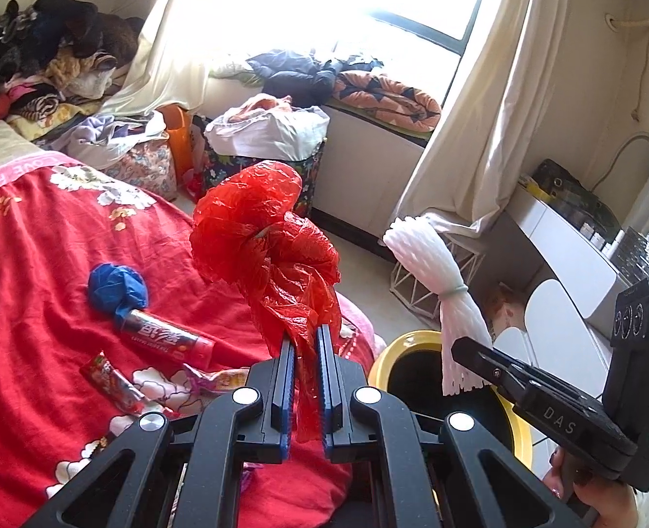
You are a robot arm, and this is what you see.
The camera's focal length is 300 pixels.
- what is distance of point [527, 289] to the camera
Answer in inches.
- Approximately 52.7 in
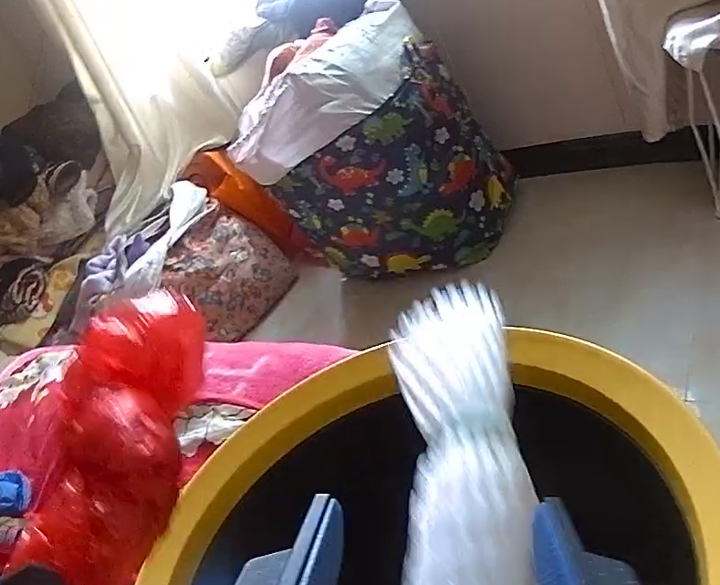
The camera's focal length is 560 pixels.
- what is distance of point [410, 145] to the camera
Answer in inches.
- Approximately 45.7 in
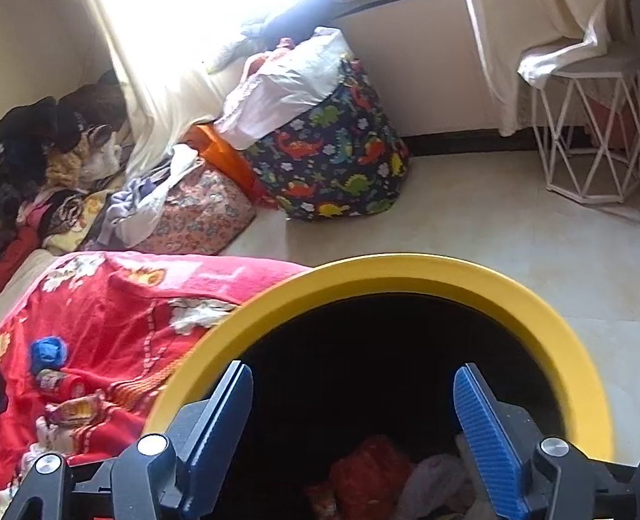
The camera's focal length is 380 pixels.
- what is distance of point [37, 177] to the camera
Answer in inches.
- Approximately 55.7 in
